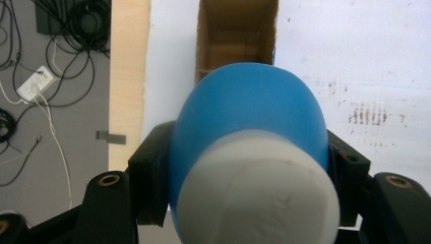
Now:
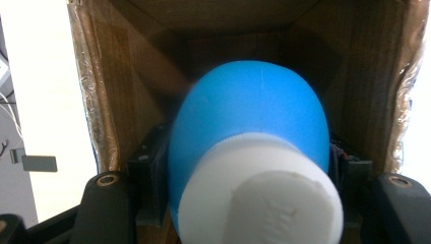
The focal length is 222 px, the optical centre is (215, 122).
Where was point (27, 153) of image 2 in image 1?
[109, 132]
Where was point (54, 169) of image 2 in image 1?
[124, 143]
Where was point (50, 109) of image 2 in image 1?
[128, 108]
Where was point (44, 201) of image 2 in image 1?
[114, 162]
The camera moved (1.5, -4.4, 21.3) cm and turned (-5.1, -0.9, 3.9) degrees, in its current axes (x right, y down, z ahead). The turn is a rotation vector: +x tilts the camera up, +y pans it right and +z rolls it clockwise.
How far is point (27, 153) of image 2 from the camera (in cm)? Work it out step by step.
Same point in image 1: (109, 132)
Lens distortion: small
With the camera's turn undone = (109, 132) rotated by (5.1, 0.9, -3.9) degrees = (114, 119)
Parallax in x = 114 - 27 = 87 px
Pixels from centre = 114 - 215 = -101 px
Depth = (focal length * move right - pixels from centre * move ahead) / parallax = (222 * 1.5 - (-101) * 21.3) / 87 = (333 - (-2151.3)) / 87 = 2484.3 / 87 = 28.6 cm
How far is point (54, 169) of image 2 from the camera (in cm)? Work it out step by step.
Same point in image 1: (124, 143)
Lens distortion: small
With the camera's turn undone = (124, 143) rotated by (5.1, 0.9, -3.9) degrees = (129, 129)
Parallax in x = 129 - 54 = 75 px
Pixels from centre = 129 - 215 = -86 px
Depth = (focal length * move right - pixels from centre * move ahead) / parallax = (222 * 1.5 - (-86) * 21.3) / 75 = (333 - (-1831.8)) / 75 = 2164.8 / 75 = 28.9 cm
